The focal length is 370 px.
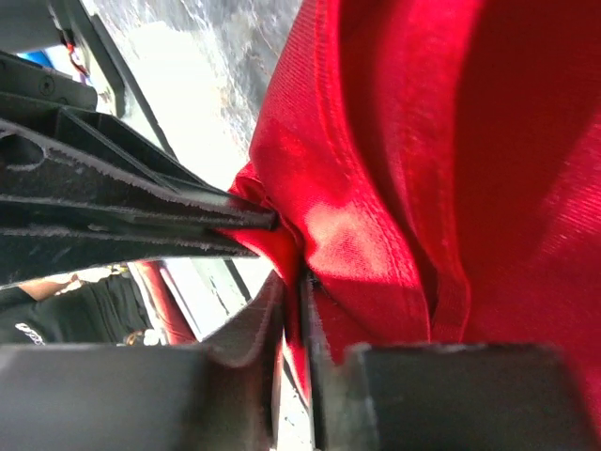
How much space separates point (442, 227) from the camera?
0.243 feet

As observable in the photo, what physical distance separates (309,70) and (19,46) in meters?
0.31

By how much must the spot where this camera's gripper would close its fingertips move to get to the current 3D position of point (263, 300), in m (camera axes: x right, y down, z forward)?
(-0.009, 0.001, -0.041)

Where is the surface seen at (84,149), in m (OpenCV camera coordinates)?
(-0.072, -0.026, 0.122)

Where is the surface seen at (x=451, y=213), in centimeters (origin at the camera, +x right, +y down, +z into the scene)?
(2.9, -0.2, 7.1)

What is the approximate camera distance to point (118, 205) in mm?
103

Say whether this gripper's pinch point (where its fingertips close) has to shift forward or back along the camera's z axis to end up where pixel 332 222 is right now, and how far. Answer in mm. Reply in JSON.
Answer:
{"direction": "back", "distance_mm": 47}

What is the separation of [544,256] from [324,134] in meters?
0.05

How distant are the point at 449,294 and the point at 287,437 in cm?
37.5

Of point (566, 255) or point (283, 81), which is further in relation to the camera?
point (283, 81)

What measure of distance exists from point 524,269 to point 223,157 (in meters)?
0.14

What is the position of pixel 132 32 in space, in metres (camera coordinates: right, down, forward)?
(-0.091, -0.106, 0.199)

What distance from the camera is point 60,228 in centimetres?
9.6

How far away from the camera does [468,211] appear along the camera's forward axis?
0.07m

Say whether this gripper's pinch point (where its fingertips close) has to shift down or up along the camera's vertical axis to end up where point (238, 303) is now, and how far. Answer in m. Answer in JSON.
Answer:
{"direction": "down", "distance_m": 0.041}

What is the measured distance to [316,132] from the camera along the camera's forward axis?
88mm

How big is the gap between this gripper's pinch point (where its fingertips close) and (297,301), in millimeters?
21

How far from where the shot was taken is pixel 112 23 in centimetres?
22.7

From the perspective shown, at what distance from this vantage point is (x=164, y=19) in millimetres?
155

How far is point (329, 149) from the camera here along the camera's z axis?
3.47 inches

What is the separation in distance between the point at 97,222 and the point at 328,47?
77 millimetres

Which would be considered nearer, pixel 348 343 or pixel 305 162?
pixel 348 343

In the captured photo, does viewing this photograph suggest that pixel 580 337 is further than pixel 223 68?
No

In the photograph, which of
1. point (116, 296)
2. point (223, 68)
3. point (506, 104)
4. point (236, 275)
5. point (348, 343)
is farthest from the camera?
point (116, 296)

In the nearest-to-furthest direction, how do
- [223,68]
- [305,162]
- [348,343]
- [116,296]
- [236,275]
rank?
[348,343]
[305,162]
[223,68]
[236,275]
[116,296]

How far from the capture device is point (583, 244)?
0.188ft

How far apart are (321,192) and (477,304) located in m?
0.05
